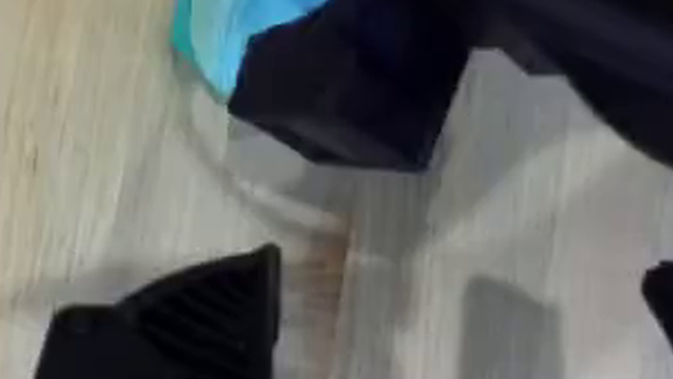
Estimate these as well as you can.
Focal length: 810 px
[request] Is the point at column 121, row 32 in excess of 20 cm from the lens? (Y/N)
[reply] Y
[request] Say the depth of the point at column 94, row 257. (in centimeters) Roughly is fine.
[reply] Maybe 35 cm.
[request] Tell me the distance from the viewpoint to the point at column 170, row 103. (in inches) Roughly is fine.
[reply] 15 in, roughly.
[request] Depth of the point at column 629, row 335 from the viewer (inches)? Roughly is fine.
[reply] 14 in.
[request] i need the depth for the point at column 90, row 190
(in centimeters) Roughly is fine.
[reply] Close to 36 cm.
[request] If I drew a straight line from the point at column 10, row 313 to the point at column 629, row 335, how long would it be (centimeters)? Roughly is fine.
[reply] Approximately 27 cm.
